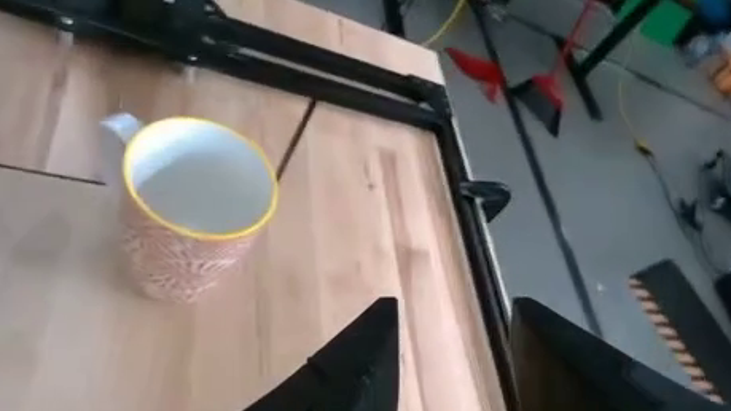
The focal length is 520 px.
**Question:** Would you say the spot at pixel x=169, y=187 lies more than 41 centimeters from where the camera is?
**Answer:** nope

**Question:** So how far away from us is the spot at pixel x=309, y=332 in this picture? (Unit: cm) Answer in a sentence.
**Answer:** From the viewpoint of this photo, the spot at pixel x=309, y=332 is 44.8 centimeters away.

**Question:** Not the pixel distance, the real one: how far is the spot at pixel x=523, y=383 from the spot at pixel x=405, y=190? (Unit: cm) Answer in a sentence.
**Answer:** Measured point to point, the spot at pixel x=523, y=383 and the spot at pixel x=405, y=190 are 52.6 centimeters apart.

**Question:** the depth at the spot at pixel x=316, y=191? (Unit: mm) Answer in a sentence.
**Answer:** In this image, the depth of the spot at pixel x=316, y=191 is roughly 550 millimeters.

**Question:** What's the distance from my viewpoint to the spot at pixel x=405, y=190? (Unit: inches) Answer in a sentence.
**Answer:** The z-distance from the camera to the spot at pixel x=405, y=190 is 24.2 inches.

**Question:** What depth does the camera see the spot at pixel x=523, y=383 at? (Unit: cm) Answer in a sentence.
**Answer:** Measured from the camera, the spot at pixel x=523, y=383 is 9.3 centimeters away.

